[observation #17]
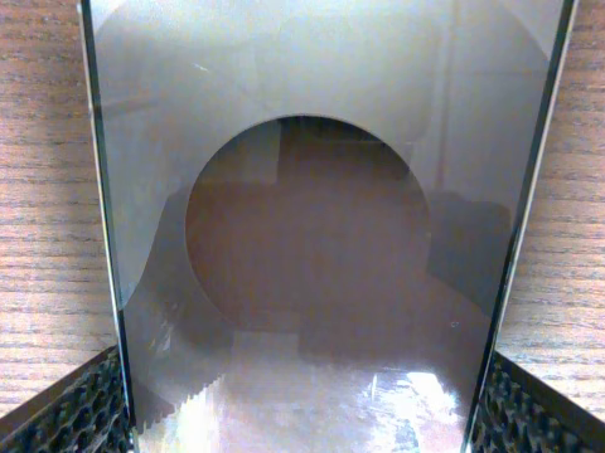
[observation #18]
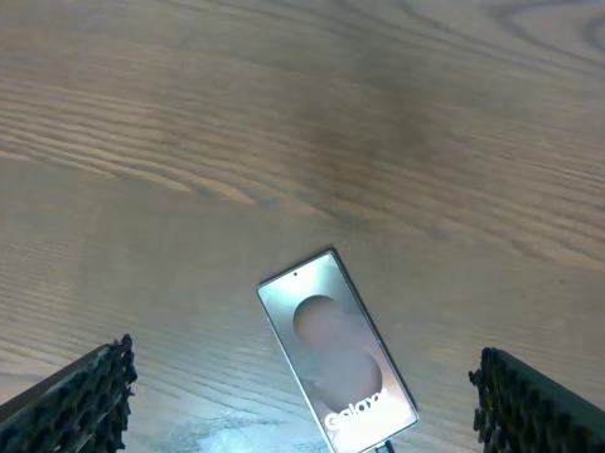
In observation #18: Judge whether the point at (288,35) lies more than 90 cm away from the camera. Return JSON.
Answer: {"result": false}
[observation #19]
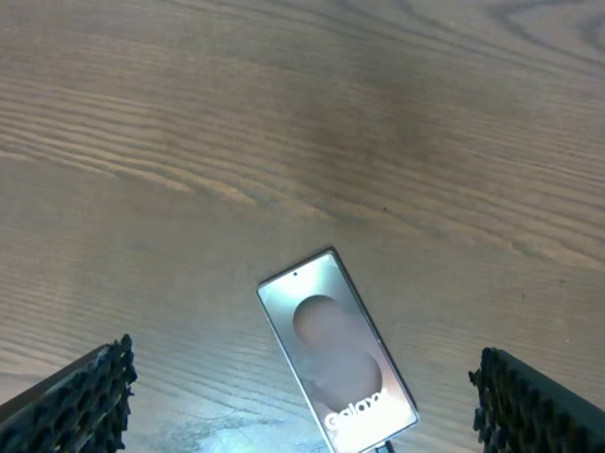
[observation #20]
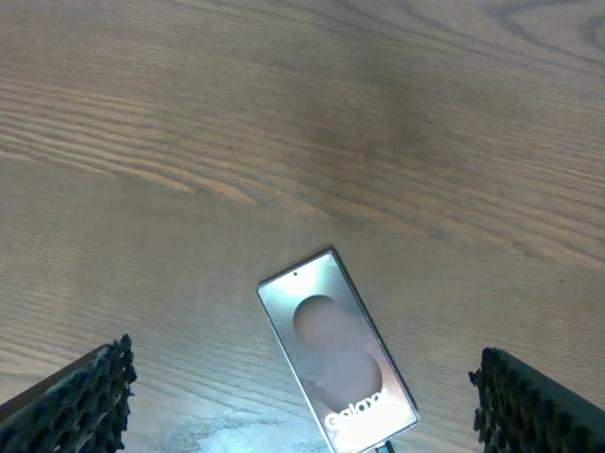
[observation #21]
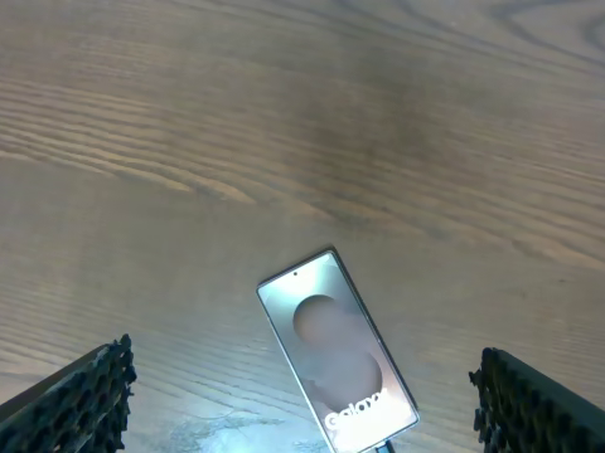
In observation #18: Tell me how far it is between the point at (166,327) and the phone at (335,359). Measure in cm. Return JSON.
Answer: {"result_cm": 15.2}
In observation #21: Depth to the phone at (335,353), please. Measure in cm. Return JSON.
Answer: {"result_cm": 35.3}
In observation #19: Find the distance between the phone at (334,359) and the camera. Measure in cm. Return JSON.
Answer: {"result_cm": 35.3}
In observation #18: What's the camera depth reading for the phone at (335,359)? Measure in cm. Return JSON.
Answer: {"result_cm": 35.3}
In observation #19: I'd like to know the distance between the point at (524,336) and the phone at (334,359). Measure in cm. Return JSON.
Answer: {"result_cm": 17.0}
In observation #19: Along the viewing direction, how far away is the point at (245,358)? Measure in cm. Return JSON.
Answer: {"result_cm": 36.0}
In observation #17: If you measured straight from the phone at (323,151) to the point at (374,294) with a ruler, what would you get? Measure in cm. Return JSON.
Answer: {"result_cm": 3.0}
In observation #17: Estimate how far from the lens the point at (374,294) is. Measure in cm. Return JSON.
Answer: {"result_cm": 8.2}
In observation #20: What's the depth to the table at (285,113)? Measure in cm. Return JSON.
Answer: {"result_cm": 40.2}
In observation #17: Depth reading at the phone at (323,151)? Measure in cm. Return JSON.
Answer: {"result_cm": 7.4}
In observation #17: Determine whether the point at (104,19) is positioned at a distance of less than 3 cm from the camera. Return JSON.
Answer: {"result": false}
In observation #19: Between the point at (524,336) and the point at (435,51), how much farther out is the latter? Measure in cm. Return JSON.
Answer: {"result_cm": 5.4}
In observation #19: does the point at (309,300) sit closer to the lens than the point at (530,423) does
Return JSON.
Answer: {"result": false}
